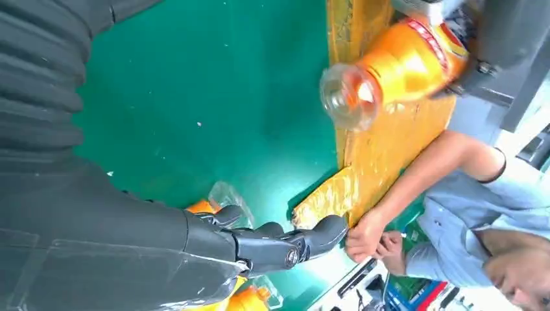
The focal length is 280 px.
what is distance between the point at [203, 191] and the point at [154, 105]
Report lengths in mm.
roughly 115mm
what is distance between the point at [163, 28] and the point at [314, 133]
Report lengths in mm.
roughly 221mm
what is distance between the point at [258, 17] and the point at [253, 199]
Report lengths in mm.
roughly 217mm
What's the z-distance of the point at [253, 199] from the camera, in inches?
roughly 14.4in
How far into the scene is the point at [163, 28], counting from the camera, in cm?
roughly 20.1cm
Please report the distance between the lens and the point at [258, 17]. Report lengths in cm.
roughly 23.9cm
